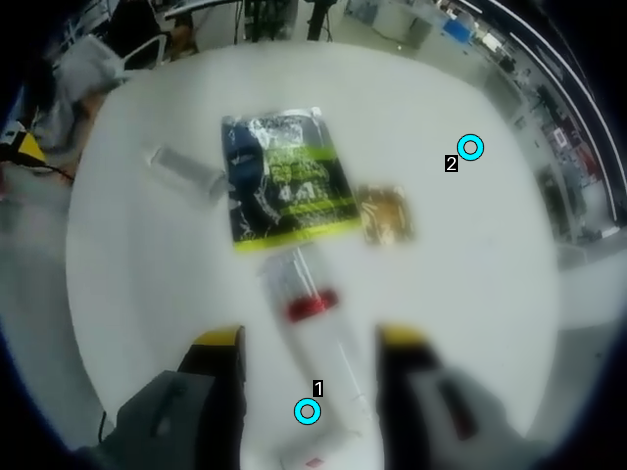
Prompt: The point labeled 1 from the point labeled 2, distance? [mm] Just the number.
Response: 482

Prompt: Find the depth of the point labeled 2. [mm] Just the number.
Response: 284

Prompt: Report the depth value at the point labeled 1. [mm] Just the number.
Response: 143

